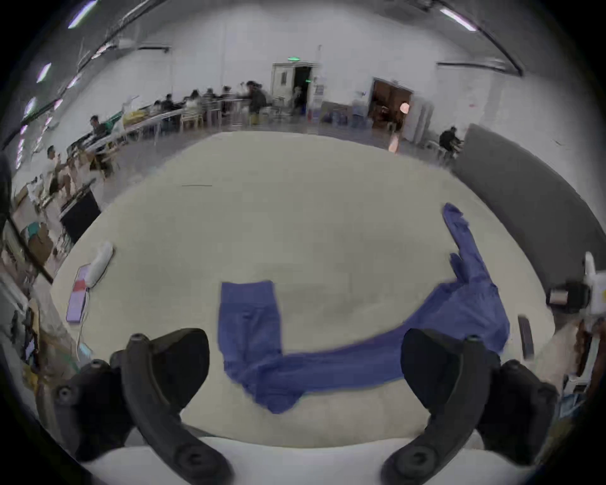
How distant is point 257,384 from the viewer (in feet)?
0.631

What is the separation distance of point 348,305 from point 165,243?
1.400 ft

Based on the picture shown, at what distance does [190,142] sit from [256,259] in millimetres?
4264

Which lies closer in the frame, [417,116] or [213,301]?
[213,301]

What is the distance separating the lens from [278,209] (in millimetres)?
477

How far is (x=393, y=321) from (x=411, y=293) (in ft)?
0.273

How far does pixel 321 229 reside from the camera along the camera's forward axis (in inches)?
17.00

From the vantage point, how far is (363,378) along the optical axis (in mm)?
203

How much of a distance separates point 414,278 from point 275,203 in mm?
407

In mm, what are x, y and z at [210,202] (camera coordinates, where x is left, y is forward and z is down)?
(272, 477, -120)

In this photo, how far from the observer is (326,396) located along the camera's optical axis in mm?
188

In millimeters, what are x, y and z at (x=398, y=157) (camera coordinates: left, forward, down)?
(-717, 1131, -645)

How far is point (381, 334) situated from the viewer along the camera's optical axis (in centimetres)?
25.4

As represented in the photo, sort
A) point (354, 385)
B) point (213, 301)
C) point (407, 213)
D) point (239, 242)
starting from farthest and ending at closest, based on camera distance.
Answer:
point (407, 213) → point (239, 242) → point (213, 301) → point (354, 385)

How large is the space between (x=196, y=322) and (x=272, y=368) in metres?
0.142

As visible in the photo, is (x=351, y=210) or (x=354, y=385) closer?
(x=354, y=385)

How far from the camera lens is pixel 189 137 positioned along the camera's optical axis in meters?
3.476

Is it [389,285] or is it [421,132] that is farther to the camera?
[421,132]

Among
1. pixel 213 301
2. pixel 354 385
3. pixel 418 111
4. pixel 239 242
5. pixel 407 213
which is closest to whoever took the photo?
pixel 354 385

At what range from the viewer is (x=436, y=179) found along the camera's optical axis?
0.924m

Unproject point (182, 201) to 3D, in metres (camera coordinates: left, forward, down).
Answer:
(0.384, 0.477, -0.133)

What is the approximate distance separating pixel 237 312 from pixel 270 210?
0.287 metres

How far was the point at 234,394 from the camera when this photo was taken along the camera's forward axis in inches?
6.99
